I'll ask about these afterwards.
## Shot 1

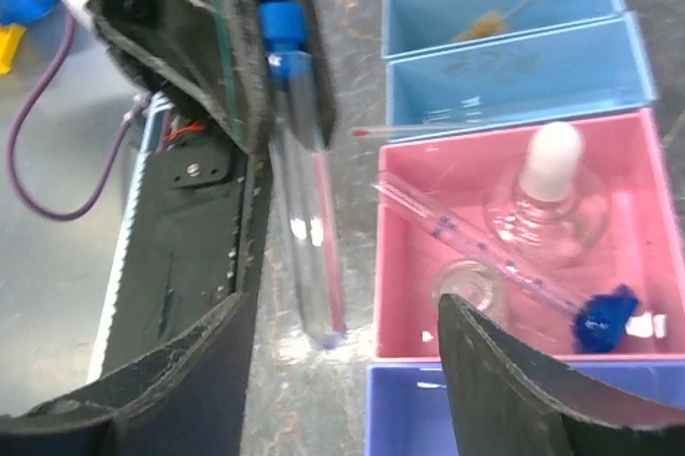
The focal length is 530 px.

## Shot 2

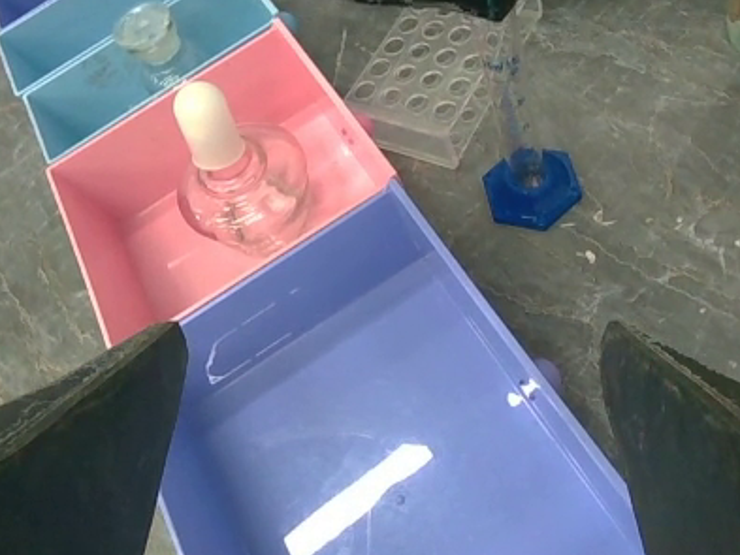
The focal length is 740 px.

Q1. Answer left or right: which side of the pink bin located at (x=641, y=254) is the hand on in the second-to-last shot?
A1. Left

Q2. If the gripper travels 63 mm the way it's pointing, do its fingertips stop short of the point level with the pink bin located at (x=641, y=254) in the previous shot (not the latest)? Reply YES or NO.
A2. YES

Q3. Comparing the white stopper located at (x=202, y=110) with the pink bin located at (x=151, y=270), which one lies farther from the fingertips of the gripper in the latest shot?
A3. The pink bin

